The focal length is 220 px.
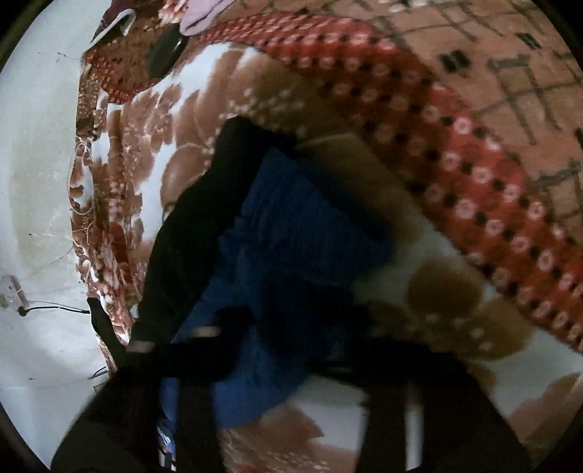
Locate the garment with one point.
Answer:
(299, 226)

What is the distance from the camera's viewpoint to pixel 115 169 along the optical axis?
0.27 m

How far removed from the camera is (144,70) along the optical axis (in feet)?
0.69

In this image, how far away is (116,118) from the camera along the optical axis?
0.837ft
